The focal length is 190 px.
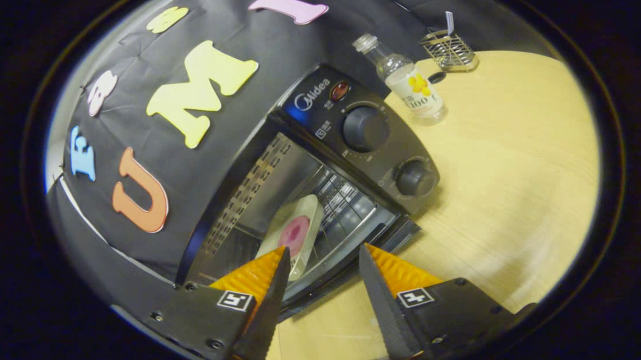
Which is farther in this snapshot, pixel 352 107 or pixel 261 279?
pixel 352 107

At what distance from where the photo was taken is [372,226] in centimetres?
19.3

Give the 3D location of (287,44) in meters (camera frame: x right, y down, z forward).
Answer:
(-0.103, -0.469, 0.424)

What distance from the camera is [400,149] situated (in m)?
0.14

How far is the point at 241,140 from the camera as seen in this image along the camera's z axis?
509mm

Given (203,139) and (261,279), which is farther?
(203,139)

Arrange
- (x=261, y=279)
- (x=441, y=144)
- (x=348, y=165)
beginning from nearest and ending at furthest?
(x=261, y=279), (x=348, y=165), (x=441, y=144)

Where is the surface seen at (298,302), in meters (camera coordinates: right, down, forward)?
(-0.031, 0.194, 0.207)

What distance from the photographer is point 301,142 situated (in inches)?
4.99

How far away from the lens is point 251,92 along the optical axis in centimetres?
46.5

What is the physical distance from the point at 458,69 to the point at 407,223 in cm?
36.4

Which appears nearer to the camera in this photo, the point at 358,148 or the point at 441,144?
the point at 358,148

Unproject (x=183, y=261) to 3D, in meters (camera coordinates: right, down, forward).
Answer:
(-0.164, 0.112, 0.160)

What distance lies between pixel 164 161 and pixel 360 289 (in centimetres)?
66.8

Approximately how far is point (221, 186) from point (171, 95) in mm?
577

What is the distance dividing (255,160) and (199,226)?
0.314 ft

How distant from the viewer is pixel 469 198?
0.15 m

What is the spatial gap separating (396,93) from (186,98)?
1.900 ft

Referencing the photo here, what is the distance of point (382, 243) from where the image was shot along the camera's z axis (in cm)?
18.2

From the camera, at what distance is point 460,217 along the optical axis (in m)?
0.15

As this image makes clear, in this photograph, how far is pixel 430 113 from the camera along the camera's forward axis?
0.24 metres

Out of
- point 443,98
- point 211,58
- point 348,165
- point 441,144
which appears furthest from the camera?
point 211,58

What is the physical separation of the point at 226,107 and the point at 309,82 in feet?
1.57
